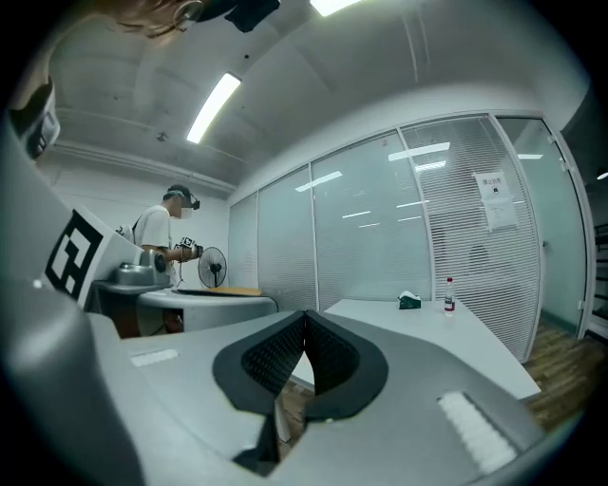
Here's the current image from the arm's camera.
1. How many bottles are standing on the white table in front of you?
There is one bottle on the white table.
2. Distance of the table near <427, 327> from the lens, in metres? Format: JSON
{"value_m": 0.52}
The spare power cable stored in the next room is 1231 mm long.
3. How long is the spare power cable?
The spare power cable is 1231 mm long.
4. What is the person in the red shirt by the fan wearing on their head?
The person by the fan is wearing a white shirt, not a red one, and has a dark cap or headgear on.
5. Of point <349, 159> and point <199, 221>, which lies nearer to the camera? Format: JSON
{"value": "point <349, 159>"}
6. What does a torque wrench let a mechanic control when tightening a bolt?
The tightening torque applied
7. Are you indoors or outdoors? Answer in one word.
Indoors
